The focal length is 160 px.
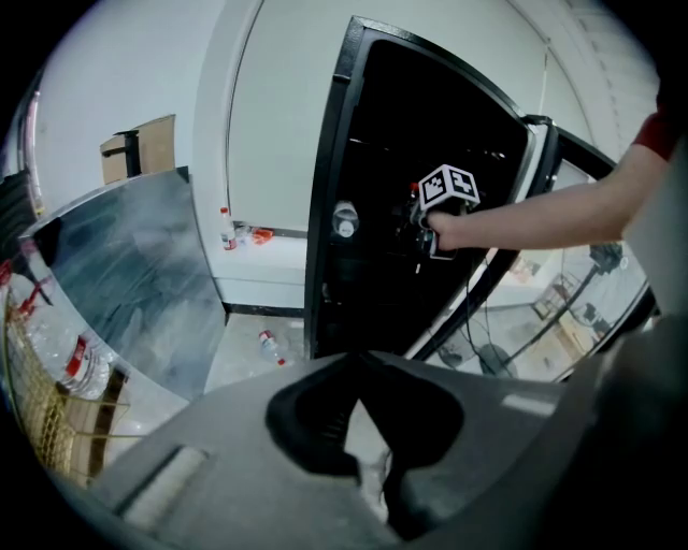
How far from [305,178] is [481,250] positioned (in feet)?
2.49

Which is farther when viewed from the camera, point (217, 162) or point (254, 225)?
point (254, 225)

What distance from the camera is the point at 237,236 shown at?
0.79 meters

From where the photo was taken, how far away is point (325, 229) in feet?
0.76

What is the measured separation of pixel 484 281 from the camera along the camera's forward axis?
27.9 cm

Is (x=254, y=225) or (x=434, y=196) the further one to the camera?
(x=254, y=225)

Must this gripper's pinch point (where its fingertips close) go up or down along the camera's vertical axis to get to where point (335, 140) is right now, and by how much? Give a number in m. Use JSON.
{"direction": "up", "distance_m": 0.211}

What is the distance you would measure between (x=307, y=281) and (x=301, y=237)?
27.39 inches

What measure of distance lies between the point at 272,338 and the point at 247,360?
17.4cm

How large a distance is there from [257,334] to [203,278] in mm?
423

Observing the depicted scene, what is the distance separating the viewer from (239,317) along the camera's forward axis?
876mm

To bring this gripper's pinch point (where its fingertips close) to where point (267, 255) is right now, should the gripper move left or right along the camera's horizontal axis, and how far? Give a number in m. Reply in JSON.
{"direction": "left", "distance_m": 0.430}

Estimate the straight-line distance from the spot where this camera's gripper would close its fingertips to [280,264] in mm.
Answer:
720

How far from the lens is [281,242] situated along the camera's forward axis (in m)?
0.86

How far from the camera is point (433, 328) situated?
418 mm

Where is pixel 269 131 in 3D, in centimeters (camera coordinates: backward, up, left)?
(-54.1, 61.3, 36.2)

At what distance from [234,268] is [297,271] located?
0.32 meters

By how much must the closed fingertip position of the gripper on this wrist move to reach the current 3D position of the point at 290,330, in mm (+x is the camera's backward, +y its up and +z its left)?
(-783, -307, 365)

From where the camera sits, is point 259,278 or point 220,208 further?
point 259,278

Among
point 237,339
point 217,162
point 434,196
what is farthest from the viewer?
point 237,339

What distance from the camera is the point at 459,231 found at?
0.24 m

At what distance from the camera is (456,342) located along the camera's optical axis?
0.83m

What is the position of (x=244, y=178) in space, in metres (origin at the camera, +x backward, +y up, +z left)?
(-0.646, 0.445, 0.520)

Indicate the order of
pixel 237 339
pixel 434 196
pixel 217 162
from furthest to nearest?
pixel 237 339 → pixel 217 162 → pixel 434 196

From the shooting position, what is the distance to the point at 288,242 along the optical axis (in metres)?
0.87

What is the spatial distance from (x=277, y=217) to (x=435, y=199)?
2.586 ft

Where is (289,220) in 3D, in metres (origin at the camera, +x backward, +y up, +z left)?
(-0.824, 0.265, 0.331)
